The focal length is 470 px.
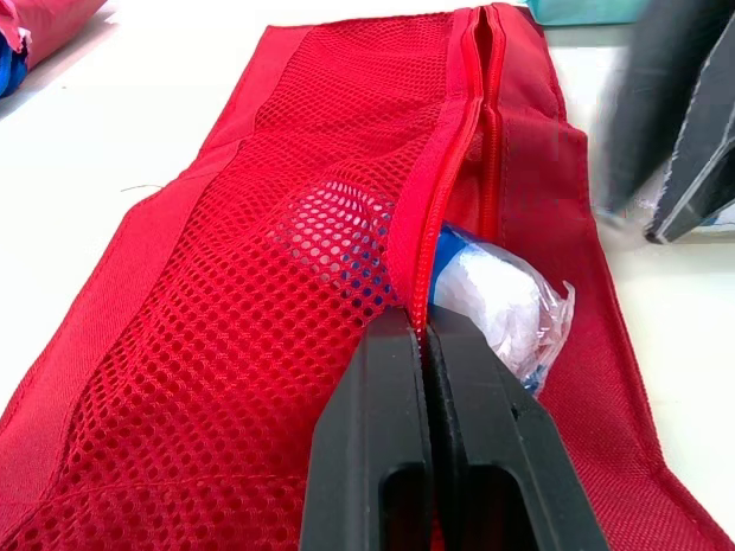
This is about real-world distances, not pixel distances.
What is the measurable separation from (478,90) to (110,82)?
0.785 ft

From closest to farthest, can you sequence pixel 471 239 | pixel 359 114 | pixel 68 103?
pixel 471 239, pixel 359 114, pixel 68 103

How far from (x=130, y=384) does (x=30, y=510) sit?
0.095 feet

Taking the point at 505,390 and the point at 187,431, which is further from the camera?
the point at 187,431

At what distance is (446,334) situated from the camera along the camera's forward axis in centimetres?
7.7

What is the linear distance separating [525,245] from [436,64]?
0.365ft

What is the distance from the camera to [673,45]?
0.289 ft

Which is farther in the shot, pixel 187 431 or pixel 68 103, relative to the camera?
pixel 68 103

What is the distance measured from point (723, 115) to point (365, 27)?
0.211 meters

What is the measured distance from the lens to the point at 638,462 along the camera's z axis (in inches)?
3.97

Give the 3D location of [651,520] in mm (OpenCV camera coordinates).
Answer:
(54, 46, 87)

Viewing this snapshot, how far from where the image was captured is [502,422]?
2.40 inches

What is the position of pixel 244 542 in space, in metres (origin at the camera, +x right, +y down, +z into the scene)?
(-0.022, 0.047, 0.082)

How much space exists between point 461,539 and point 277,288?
7.6cm

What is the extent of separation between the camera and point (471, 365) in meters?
0.069

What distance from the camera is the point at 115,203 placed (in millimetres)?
192

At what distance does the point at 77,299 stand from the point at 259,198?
6.7cm

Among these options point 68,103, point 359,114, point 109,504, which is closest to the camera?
point 109,504

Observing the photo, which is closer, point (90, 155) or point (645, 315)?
point (645, 315)

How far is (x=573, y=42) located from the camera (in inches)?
9.40

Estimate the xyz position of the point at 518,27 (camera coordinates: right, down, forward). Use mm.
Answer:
(75, -122, 228)

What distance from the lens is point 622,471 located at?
0.100 m

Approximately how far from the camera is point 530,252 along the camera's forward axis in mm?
137
